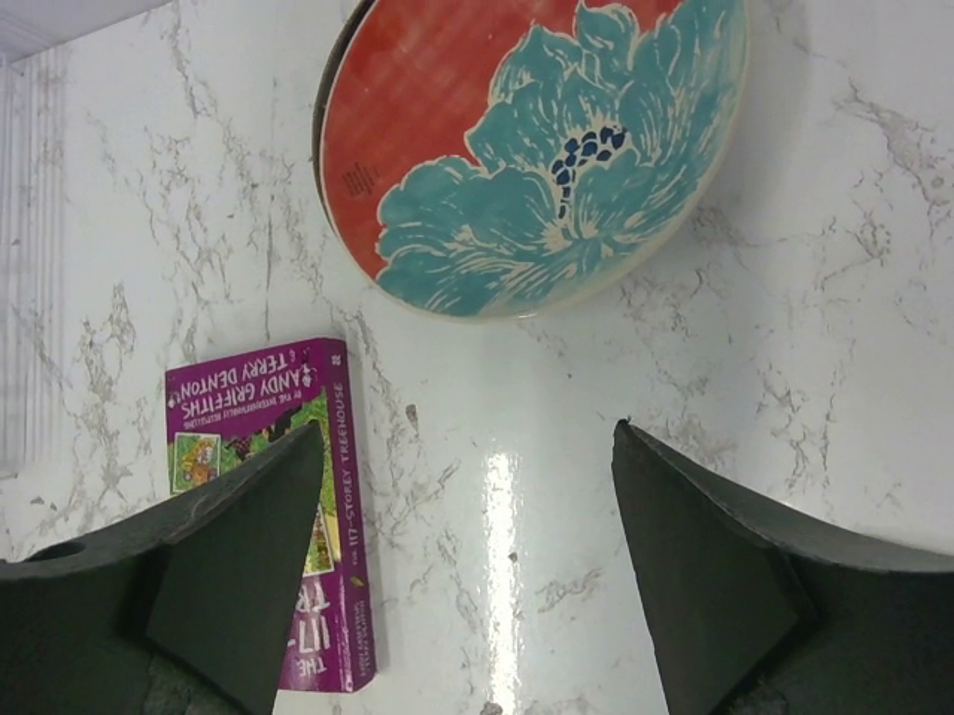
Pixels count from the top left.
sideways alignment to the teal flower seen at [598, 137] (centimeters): right 6
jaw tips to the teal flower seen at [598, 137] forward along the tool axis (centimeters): 17
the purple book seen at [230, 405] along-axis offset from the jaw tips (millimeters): 132
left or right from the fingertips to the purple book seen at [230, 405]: left
